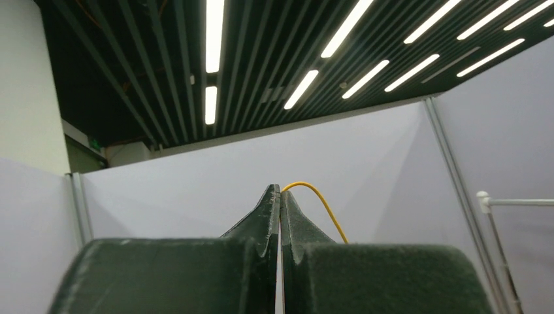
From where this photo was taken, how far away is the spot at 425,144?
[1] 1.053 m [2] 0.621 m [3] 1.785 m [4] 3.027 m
[1] 1.053 m
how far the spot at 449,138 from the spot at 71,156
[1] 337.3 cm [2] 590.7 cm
[1] 337.3 cm
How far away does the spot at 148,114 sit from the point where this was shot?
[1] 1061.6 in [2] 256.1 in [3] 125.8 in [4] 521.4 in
[3] 125.8 in
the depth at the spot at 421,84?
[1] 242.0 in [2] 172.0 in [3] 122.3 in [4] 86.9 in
[2] 172.0 in
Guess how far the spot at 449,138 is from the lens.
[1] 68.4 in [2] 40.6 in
[2] 40.6 in
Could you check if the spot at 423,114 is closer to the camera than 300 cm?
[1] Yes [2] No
[1] Yes
